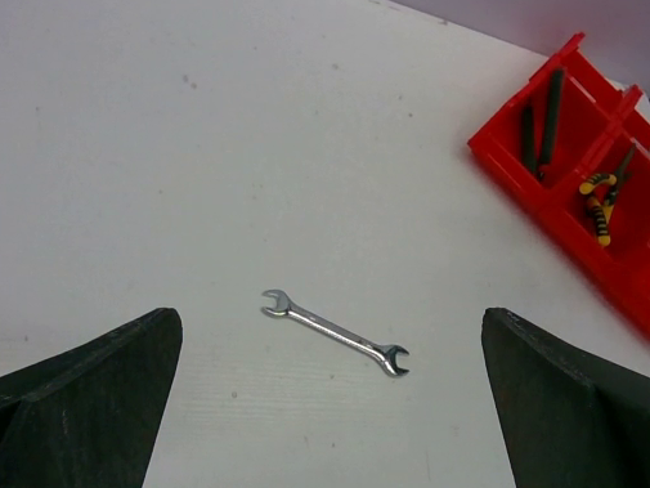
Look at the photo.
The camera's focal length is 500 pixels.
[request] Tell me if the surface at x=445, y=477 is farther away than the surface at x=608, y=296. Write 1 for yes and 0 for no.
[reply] 0
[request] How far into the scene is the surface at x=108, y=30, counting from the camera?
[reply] 50.0 cm, roughly.
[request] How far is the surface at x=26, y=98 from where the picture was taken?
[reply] 43.7 cm, roughly.
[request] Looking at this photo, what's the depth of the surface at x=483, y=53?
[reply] That's 73.0 cm.
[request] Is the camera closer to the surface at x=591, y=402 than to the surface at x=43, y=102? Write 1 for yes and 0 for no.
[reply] 1
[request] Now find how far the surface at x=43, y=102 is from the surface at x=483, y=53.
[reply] 57.4 cm or so.
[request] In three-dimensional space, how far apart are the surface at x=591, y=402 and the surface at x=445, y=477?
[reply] About 38.8 cm.
